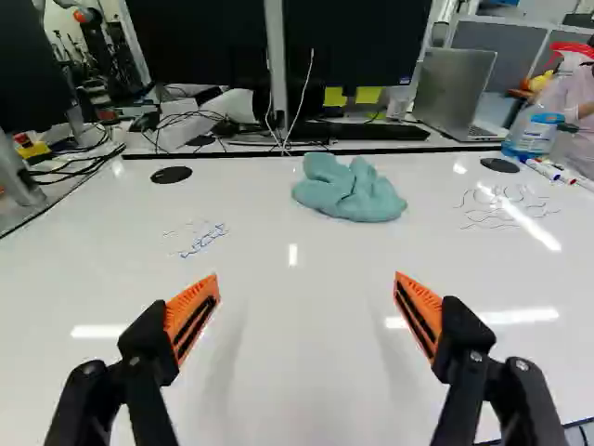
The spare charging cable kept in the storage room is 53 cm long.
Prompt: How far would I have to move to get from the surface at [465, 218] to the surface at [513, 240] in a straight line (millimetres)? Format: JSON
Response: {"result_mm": 75}

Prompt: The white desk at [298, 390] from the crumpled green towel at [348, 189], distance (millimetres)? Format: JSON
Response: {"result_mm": 323}

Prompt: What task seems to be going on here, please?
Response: The robot seems to be about to wipe the pen marks off the tabletop with a cloth.

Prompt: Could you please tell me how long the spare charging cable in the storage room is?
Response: The spare charging cable is 53 cm long.

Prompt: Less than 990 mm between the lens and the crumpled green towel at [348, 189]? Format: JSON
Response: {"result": true}

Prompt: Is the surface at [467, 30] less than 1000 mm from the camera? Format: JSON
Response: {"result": false}

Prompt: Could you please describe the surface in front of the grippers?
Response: It is a glossy white tabletop with some scribbled marks on it.

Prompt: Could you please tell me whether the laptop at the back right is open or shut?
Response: Open

